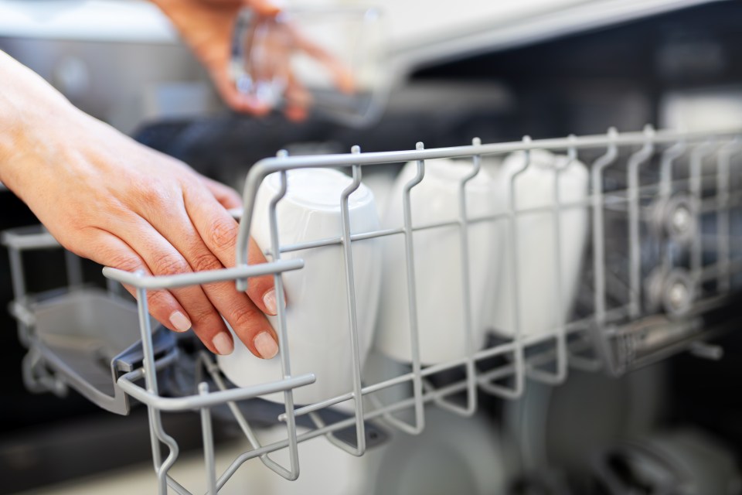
Operator: please estimate depth for the white cup @ x=314, y=285
Report lengths in cm.
Robot: 38.7 centimetres
Operator: What is the distance between the camera and the surface at x=452, y=196? Report lengths in cm.
Robot: 44.6 centimetres
Operator: Of the two, the surface at x=608, y=346 and the surface at x=297, y=223, which one is farther back?
Robot: The surface at x=608, y=346
Operator: At what distance from the camera does the surface at x=255, y=313 appear? Report lengths in cm.
Robot: 38.7 centimetres
Operator: dist the surface at x=255, y=313 to the white cup @ x=314, y=285? Report lengths in cm.
Robot: 2.9 centimetres
Operator: Checking: how far is the surface at x=608, y=346 from the surface at x=452, y=196? Report lengths in cm.
Robot: 12.6 centimetres
